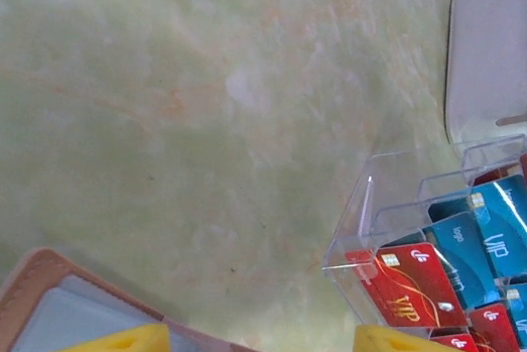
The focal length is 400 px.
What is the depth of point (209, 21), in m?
0.186
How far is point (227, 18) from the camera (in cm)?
19.6
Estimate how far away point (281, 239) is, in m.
0.215
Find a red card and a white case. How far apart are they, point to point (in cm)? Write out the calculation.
Red card: pixel (493, 332), depth: about 28.4 cm
White case: pixel (509, 69), depth: about 39.2 cm
Difference across the image: about 23.9 cm
Depth difference = 39.2 - 28.4 = 10.8 cm
Distance = sqrt(difference across the image^2 + depth difference^2) = sqrt(23.9^2 + 10.8^2) = 26.2 cm
